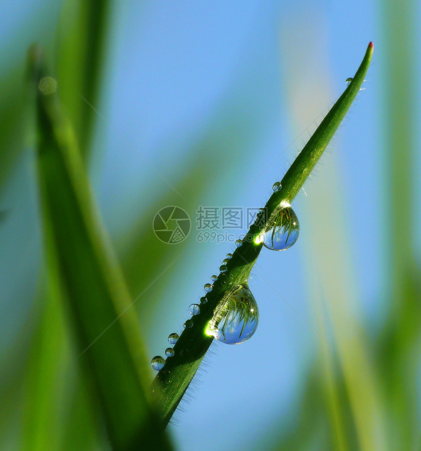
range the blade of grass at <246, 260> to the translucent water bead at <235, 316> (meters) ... 0.010
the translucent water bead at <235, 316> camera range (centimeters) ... 4.0
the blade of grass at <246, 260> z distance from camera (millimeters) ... 32
